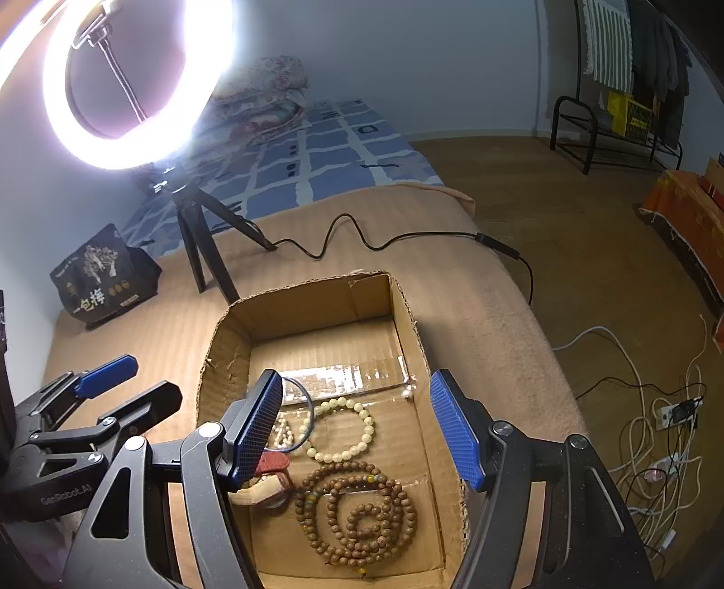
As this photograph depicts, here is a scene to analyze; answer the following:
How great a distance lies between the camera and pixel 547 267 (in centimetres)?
69.1

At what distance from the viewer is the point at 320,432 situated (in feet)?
0.711

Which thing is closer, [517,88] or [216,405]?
[216,405]

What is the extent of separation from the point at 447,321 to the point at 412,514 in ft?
0.606

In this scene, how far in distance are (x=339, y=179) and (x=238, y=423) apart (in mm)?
526

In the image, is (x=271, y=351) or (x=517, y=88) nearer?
(x=271, y=351)

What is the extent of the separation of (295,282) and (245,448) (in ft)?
0.933

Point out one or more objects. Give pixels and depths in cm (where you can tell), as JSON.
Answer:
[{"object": "pale bead bracelet", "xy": [344, 430]}, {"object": "open cardboard box", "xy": [406, 319], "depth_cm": 21.4}, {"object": "coiled brown bead strand", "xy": [357, 516]}]

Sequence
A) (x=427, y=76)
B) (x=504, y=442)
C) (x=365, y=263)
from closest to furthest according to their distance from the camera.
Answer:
(x=504, y=442) → (x=365, y=263) → (x=427, y=76)

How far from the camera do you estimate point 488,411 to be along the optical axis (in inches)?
8.19

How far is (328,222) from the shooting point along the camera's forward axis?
1.344 ft

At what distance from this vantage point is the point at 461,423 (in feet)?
0.260

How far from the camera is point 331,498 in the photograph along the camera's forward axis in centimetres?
17.3

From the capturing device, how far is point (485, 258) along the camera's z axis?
1.055 ft

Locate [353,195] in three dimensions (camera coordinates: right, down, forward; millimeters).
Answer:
(-6, -179, 449)

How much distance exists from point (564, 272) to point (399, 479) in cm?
80.3

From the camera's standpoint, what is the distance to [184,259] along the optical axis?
0.432 metres

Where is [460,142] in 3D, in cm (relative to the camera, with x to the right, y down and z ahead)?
(58.5, -88.8, 130.4)
